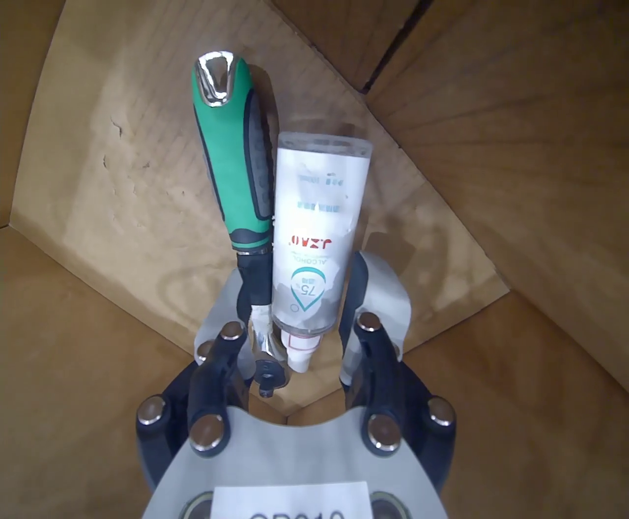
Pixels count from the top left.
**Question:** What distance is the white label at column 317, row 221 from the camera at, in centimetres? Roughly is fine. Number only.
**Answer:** 10

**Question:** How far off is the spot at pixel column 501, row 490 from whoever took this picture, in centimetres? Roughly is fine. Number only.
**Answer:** 9

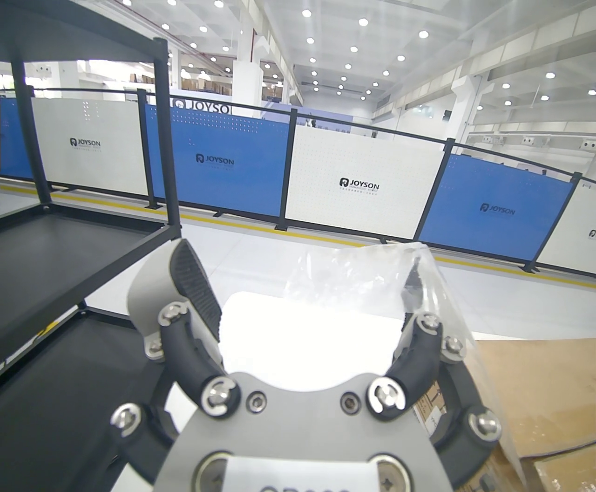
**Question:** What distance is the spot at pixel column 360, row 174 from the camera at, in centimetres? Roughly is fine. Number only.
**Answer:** 225

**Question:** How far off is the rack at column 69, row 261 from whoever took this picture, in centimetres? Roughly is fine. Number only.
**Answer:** 32

